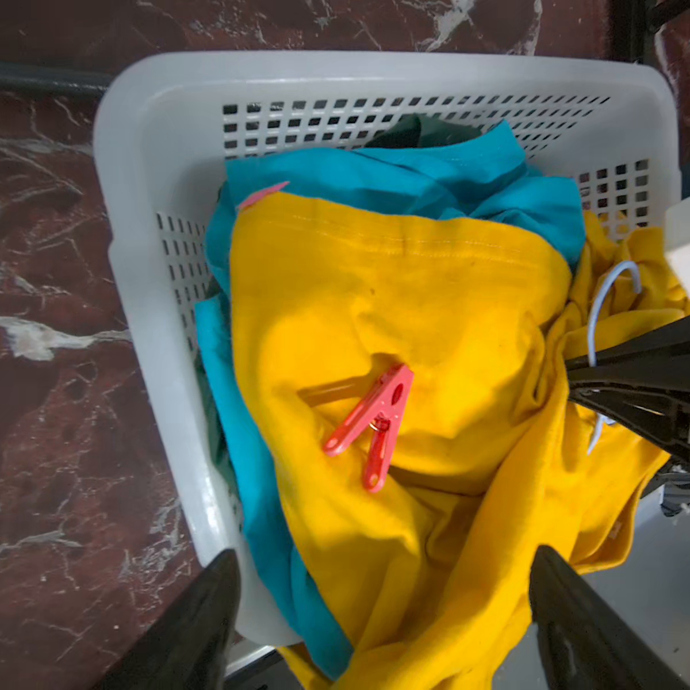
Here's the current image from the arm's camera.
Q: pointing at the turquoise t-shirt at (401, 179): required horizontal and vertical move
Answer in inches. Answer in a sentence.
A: The sideways and vertical offset from the gripper's axis to the turquoise t-shirt at (401, 179) is 0.4 in right and 2.6 in up.
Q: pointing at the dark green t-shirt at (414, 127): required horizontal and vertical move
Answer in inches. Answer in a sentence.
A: The sideways and vertical offset from the gripper's axis to the dark green t-shirt at (414, 127) is 0.7 in right and 3.6 in up.
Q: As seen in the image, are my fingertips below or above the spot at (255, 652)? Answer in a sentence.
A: In the image, the fingertips are above the spot at (255, 652).
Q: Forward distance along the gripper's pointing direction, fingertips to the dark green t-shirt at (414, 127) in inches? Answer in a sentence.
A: The approach depth from the fingertips to the dark green t-shirt at (414, 127) is about 7.3 in.
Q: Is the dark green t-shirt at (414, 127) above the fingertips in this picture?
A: Yes.
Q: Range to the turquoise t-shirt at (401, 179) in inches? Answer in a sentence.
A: The turquoise t-shirt at (401, 179) has a depth from the camera of 8.8 in.
